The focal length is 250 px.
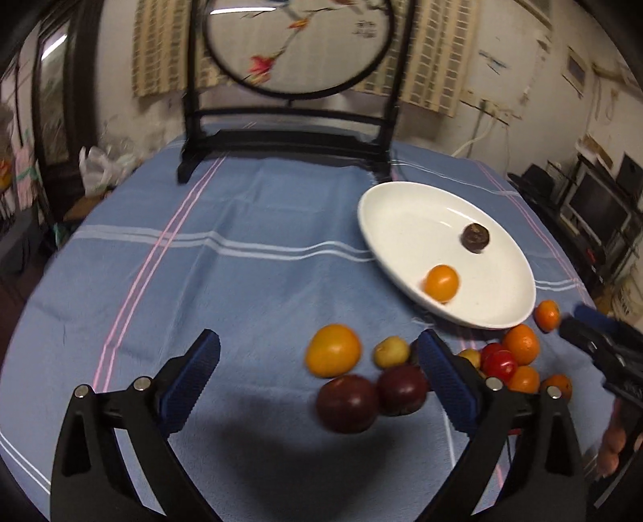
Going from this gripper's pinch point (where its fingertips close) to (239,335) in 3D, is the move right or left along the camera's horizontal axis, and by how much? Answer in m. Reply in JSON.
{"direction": "left", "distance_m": 0.062}

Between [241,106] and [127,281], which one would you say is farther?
[241,106]

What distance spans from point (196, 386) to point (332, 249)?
200mm

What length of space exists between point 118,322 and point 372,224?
0.291 metres

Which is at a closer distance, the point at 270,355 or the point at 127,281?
the point at 270,355

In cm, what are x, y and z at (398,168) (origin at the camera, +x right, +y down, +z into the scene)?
(16.7, -20.0, 47.0)

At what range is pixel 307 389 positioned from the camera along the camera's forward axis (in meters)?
0.162

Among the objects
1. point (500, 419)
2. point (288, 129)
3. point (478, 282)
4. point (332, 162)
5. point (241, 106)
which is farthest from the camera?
point (332, 162)

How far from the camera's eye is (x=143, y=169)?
357 mm

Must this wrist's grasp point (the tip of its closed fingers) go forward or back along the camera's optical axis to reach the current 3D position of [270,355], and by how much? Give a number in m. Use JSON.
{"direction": "forward", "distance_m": 0.046}

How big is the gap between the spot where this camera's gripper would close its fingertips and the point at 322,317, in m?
0.077

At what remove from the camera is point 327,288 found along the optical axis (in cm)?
22.8

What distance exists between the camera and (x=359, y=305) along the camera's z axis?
21.9 centimetres

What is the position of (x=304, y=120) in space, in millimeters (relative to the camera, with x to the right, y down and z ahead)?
(-57, -632, 959)

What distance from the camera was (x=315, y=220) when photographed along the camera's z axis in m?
0.303

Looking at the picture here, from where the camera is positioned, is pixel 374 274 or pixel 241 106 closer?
pixel 374 274

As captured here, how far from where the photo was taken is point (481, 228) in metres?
0.298

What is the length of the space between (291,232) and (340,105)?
91.5 cm

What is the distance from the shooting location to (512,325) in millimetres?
176

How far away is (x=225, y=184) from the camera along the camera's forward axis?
0.340 meters

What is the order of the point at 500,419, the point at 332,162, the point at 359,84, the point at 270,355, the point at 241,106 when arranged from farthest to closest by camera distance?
the point at 359,84, the point at 332,162, the point at 241,106, the point at 270,355, the point at 500,419

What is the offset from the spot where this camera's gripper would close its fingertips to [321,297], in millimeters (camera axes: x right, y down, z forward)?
(4, -5, 90)

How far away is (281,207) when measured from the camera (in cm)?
31.5

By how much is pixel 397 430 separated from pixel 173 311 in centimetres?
20.5

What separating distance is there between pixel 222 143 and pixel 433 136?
101.8 cm

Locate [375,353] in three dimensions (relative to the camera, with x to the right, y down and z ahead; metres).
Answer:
(0.044, 0.069, 0.179)

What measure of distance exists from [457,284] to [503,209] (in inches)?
14.86
